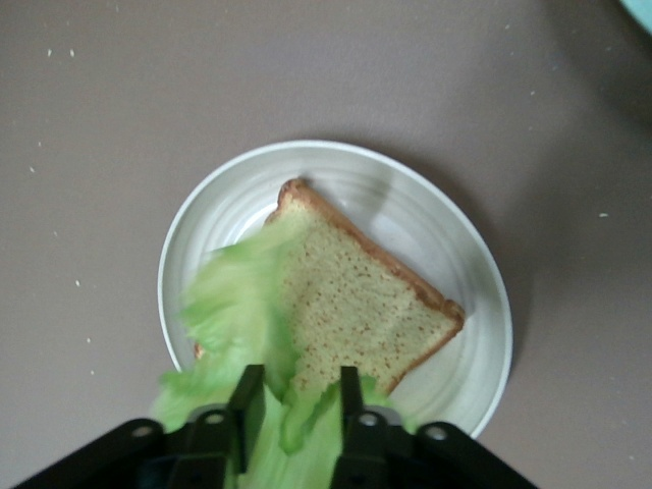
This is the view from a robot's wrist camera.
how far is the ruffled green lettuce leaf located at [240, 306] from the beige plate located at [447, 256] in real life
a) 178 mm b) 37 mm c) 62 mm d) 105 mm
Answer: d
how far is the surface at [568, 35] from the surface at [56, 268] in real life
a) 362 mm b) 683 mm
Answer: a
how far is the surface at [119, 222] from the surface at [526, 88] in real life
a) 777 mm b) 540 mm c) 261 mm d) 376 mm
Answer: c
how far is the surface at [398, 29] from the surface at [396, 375] in real life
a) 555 mm b) 994 mm c) 172 mm d) 309 mm
Answer: c
What's the z-distance of the surface at [398, 29] from the camera?
a) 412 mm b) 190 mm
Answer: b
How far from the camera would you say the ruffled green lettuce leaf located at [240, 306] is?
a) 189 mm b) 356 mm
Answer: a
